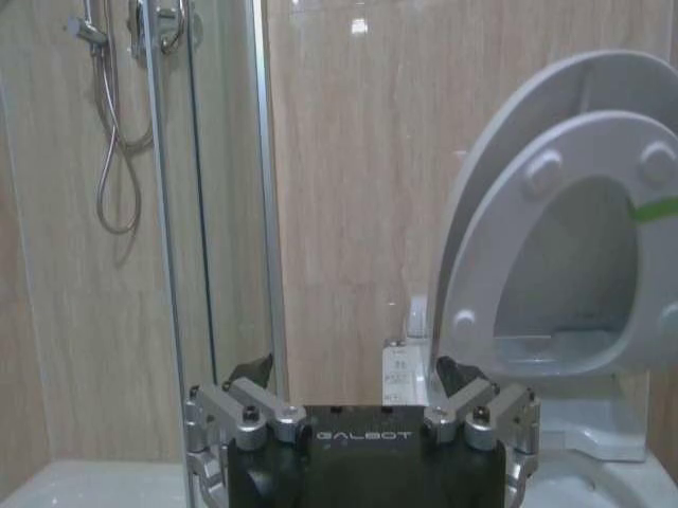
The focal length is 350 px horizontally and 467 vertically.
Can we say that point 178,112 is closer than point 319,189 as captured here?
Yes

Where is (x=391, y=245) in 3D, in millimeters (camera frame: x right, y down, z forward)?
(148, -33, 1015)

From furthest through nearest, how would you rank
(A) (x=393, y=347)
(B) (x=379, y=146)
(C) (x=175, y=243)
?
(B) (x=379, y=146) > (A) (x=393, y=347) > (C) (x=175, y=243)

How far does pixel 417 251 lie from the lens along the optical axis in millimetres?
1009

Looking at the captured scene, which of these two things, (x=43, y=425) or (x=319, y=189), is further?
(x=43, y=425)

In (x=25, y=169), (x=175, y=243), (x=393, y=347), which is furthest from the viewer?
(x=25, y=169)

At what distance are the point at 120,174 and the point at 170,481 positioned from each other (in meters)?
0.74

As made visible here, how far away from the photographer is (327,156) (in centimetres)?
101.5

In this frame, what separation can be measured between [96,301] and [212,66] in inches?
30.05

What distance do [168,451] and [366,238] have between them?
0.83 m

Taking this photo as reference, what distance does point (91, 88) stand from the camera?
105.5 centimetres

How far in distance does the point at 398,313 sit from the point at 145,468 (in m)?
0.92

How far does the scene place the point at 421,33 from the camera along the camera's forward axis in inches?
37.84

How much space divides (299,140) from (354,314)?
0.42 meters

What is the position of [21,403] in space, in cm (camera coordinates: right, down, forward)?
(-103.9, 35.2, 112.1)

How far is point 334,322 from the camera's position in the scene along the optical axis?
1052mm

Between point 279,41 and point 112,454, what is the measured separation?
113.8 centimetres

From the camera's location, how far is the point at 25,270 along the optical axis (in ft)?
3.69

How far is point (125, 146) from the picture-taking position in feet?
3.46

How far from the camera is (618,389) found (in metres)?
0.64

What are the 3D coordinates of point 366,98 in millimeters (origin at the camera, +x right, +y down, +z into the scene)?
(72, -349, 992)

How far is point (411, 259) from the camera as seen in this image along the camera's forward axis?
101.3 centimetres
